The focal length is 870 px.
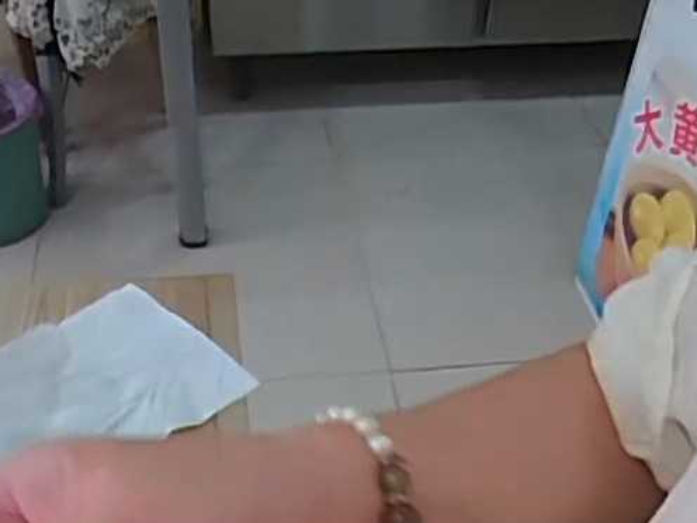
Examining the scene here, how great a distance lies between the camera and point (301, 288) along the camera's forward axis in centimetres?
172.3

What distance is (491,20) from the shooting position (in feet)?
6.837

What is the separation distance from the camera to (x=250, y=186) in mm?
1852

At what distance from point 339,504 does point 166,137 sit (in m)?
1.678

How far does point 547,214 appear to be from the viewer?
1.923 m

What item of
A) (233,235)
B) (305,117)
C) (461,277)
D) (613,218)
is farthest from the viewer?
(305,117)

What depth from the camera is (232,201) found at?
1.759m

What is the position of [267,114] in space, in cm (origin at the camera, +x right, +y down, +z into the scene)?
(-18.9, -34.3, 203.5)

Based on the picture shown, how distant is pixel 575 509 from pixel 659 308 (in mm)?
86

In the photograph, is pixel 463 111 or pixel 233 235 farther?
pixel 463 111

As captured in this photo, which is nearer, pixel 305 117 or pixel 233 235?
pixel 233 235

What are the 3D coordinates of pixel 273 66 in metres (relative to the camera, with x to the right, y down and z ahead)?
(-0.176, -0.453, 2.028)

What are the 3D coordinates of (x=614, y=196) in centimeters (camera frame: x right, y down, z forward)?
(42.0, -10.3, 142.1)

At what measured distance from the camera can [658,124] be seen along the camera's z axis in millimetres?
1290

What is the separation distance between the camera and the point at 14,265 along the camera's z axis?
1.621m

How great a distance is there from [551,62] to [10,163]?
142.0 cm

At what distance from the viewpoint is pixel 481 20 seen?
2.091 meters

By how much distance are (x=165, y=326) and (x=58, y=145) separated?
4.543 ft

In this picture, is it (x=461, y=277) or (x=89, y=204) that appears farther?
(x=461, y=277)

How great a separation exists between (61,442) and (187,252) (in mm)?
1395

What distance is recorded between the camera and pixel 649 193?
1.334 metres

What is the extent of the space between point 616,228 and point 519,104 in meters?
0.780

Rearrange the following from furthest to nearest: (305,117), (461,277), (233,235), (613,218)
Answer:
(305,117) > (461,277) > (233,235) > (613,218)
